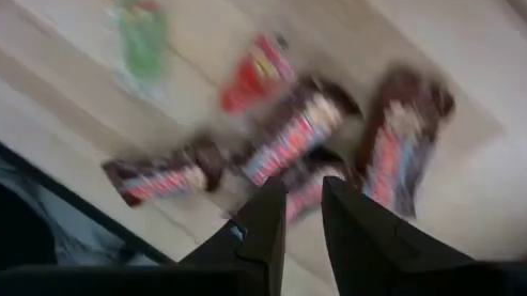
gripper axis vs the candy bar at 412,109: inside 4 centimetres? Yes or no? no
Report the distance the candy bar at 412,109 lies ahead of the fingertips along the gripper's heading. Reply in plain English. It's 6.4 centimetres.
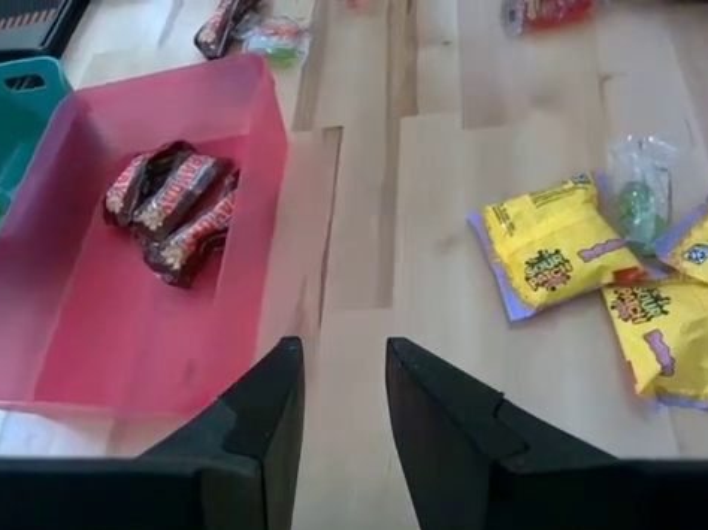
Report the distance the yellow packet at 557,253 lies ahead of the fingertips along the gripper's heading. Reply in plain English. It's 14.7 centimetres.
